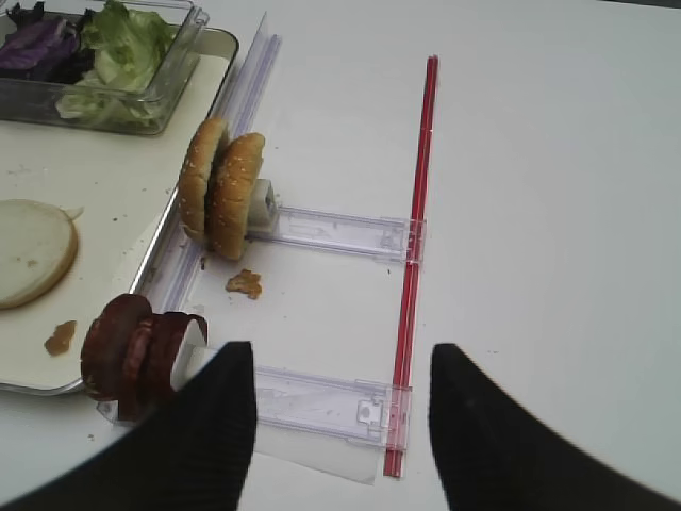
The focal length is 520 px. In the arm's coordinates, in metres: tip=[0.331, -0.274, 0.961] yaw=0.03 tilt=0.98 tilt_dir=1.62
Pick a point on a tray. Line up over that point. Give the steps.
Tray: pixel (161, 240)
Going straight down, the gripper lands: below the picture
Error right in the picture ≈ -0.138 m
Error up in the picture ≈ 0.176 m
Picture right, in the arm's axes = (cos(yaw), sin(yaw)) = (cos(0.03), sin(0.03)) = (1.000, 0.030)
Picture up, in the arm's axes = (-sin(yaw), cos(yaw)) = (-0.030, 1.000)
Move = error right × picture right + error up × picture up = -0.138 × (1.000, 0.030) + 0.176 × (-0.030, 1.000) = (-0.143, 0.172) m
New position = tip + move = (0.331, -0.274) + (-0.143, 0.172) = (0.188, -0.102) m
Distance to move = √((-0.143)² + 0.172²) = 0.224 m
Already lined up (within 0.02 m)? 0.224 ≥ 0.02, so no
